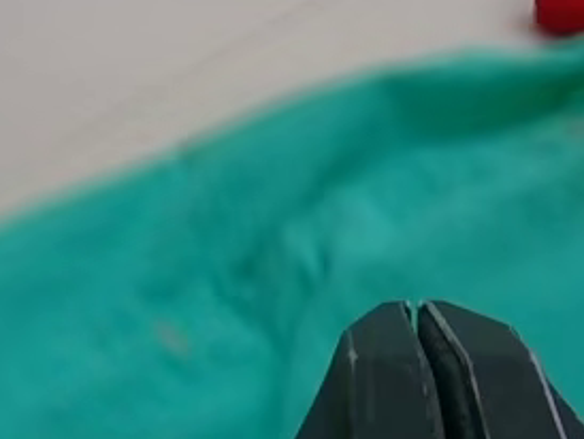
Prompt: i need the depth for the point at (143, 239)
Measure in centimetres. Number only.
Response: 21.5

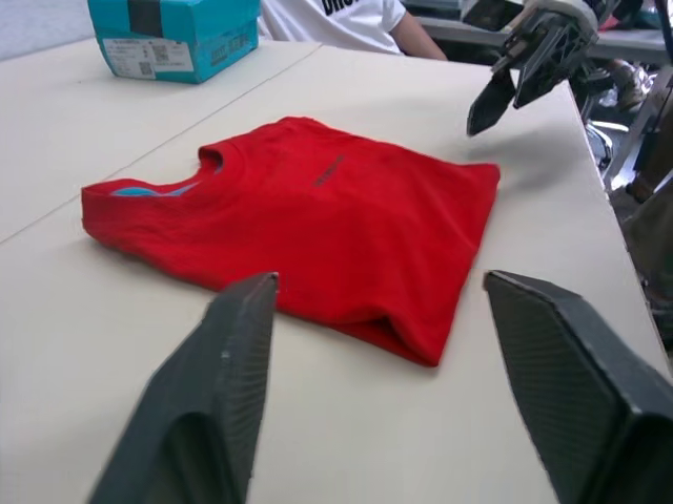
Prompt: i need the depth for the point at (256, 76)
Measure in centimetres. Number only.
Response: 59.0

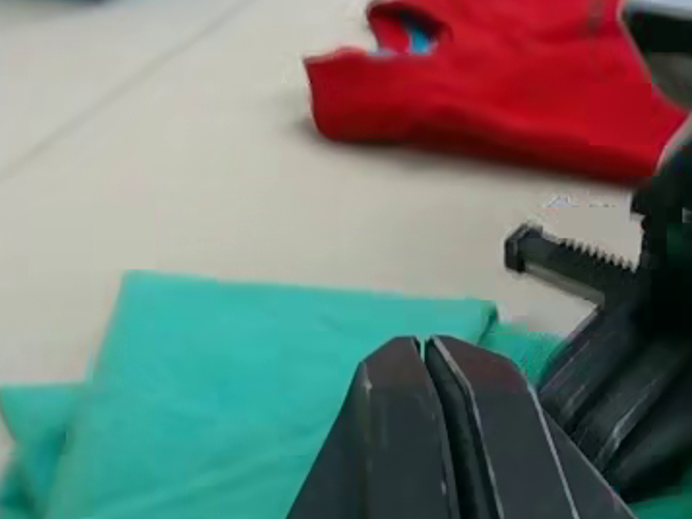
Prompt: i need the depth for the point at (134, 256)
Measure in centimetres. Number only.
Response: 26.1

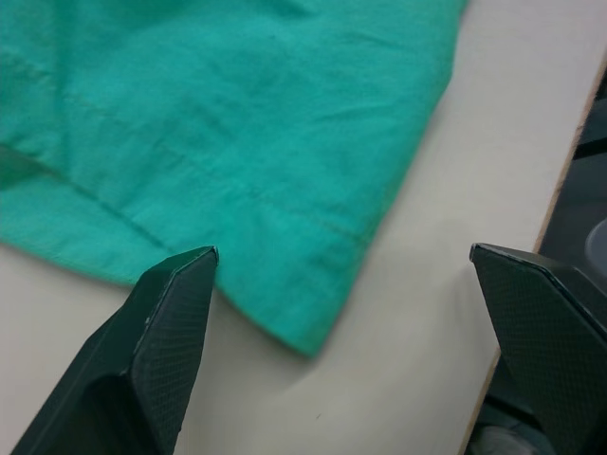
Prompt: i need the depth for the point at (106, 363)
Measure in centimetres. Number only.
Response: 5.8

